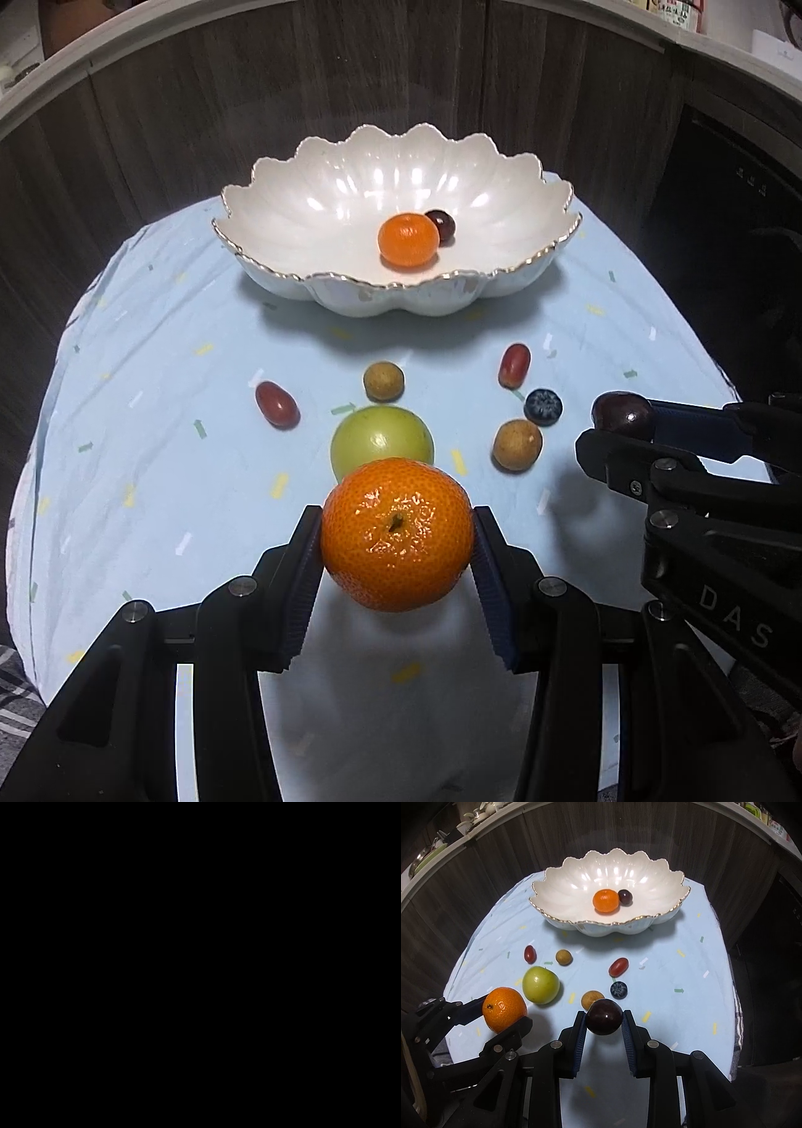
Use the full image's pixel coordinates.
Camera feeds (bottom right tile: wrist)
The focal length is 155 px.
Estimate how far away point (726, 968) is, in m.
0.188
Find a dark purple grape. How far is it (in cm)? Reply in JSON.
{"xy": [604, 1016], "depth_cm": 10.7}
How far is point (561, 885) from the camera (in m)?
0.294
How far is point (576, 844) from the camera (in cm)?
43.3
